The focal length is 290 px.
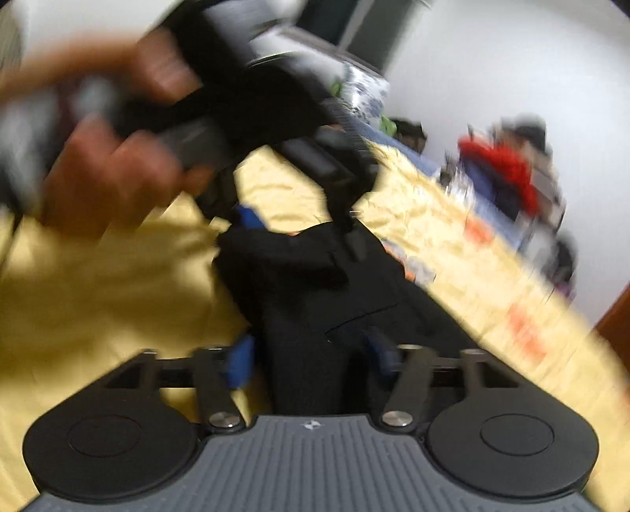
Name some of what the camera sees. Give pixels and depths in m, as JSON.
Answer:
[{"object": "pants", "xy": [315, 299], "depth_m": 0.209}]

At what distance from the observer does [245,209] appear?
244 mm

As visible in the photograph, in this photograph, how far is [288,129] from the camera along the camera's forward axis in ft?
0.489

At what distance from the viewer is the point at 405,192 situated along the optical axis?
2.019 feet

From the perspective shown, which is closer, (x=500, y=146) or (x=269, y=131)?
(x=269, y=131)

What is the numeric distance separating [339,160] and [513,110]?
275.5cm

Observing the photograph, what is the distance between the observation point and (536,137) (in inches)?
58.31

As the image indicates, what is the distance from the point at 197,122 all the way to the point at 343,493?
16.1cm

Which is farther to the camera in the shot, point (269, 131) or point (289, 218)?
point (289, 218)

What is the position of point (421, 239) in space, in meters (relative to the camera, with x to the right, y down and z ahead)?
(0.173, -0.040, 0.441)

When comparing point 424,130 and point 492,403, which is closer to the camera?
point 492,403

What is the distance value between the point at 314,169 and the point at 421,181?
691mm

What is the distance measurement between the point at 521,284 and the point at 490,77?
2.551 metres

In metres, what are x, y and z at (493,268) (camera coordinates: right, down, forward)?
(0.368, 0.007, 0.518)

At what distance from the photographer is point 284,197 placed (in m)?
0.346

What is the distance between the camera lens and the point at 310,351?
15.5 centimetres

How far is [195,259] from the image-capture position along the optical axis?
20.9 cm

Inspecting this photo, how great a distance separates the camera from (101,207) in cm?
10.2
